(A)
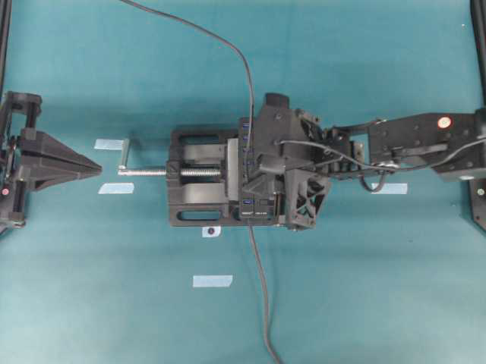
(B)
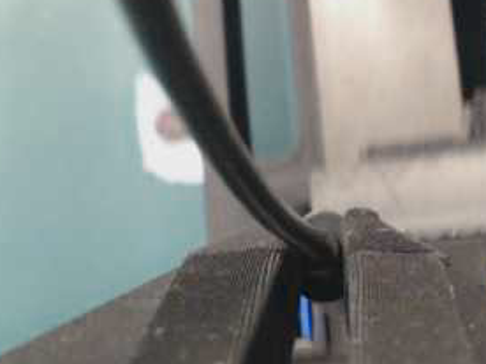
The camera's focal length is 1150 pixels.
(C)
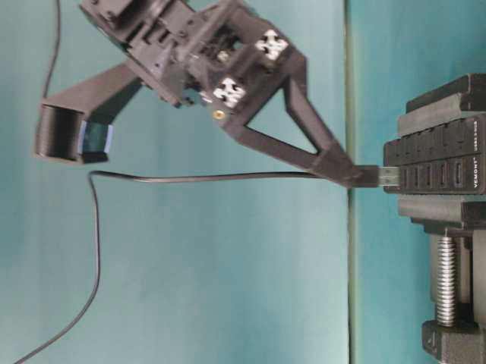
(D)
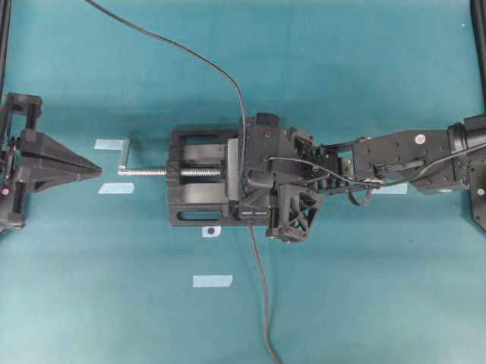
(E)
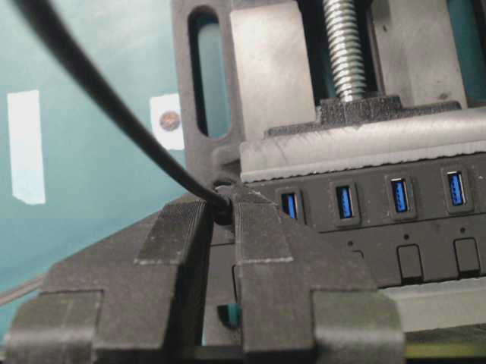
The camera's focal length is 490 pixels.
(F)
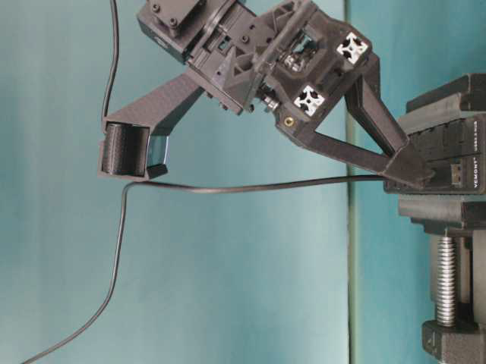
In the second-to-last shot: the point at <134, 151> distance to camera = 25.6 centimetres
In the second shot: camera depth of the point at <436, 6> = 26.3 centimetres
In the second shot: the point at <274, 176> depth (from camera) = 28.0 centimetres
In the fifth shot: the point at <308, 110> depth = 22.0 centimetres
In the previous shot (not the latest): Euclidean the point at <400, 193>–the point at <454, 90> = 6.2 centimetres
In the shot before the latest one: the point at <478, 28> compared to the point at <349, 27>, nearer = the point at <349, 27>
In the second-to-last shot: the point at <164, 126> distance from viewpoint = 25.5 centimetres
